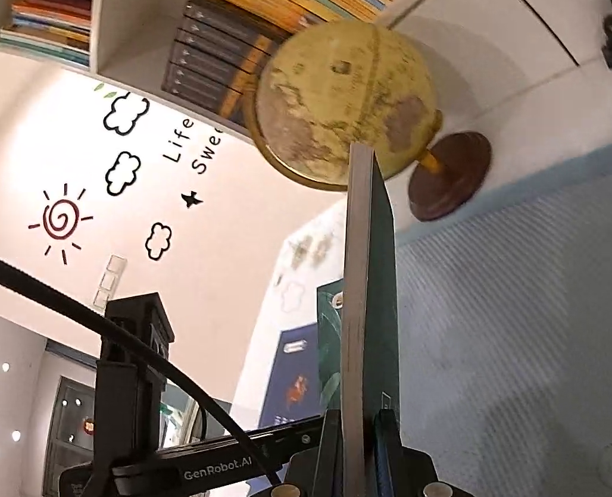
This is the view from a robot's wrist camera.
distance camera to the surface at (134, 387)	17.4 cm
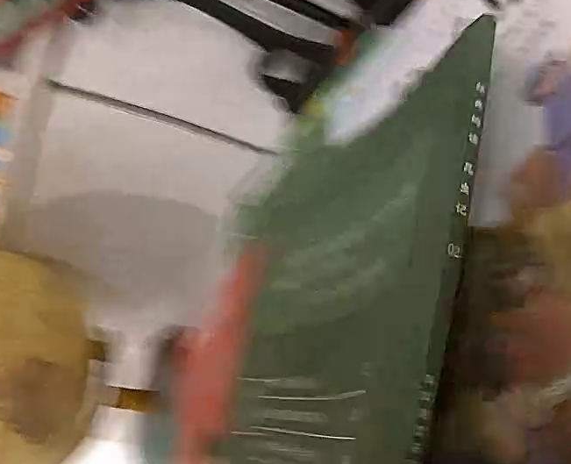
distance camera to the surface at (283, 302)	23.0 cm
